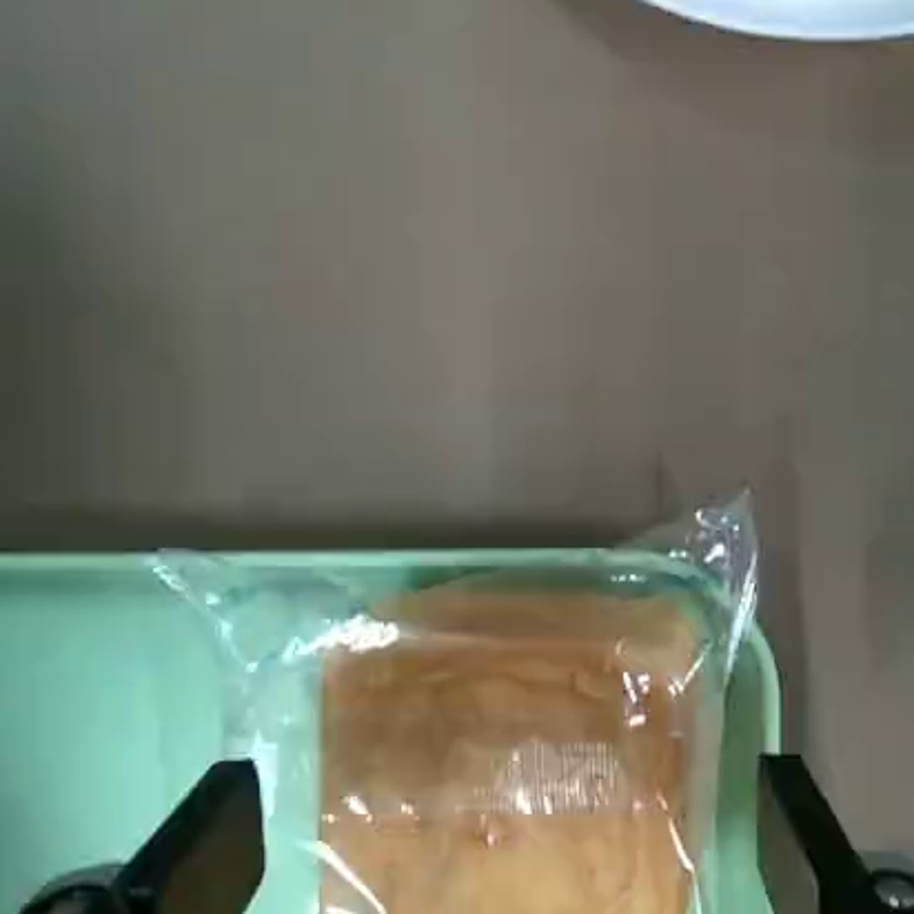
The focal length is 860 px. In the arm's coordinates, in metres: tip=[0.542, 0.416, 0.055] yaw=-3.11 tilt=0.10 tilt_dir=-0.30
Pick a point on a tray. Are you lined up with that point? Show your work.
Tray: at (36, 693)
Spot straight below the gripper: (519, 757)
Error right in the picture ≈ -0.128 m
Error up in the picture ≈ -0.007 m (measured in the arm's xy plane; from this camera angle, the point appears above the landing spot)
Picture right, in the arm's axes = (cos(yaw), sin(yaw)) = (cos(-3.11), sin(-3.11)) = (-1.000, -0.032)
Picture up, in the arm's axes = (-sin(yaw), cos(yaw)) = (0.032, -1.000)
Move = error right × picture right + error up × picture up = -0.128 × (-1.000, -0.032) + (-0.007) × (0.032, -1.000) = (0.128, 0.011) m
Target = tip + move = (0.542, 0.416) + (0.128, 0.011) = (0.670, 0.427) m
Distance to move = √(0.128² + 0.011²) = 0.128 m
Lined up (within 0.02 m)? 0.128 ≥ 0.02, so no
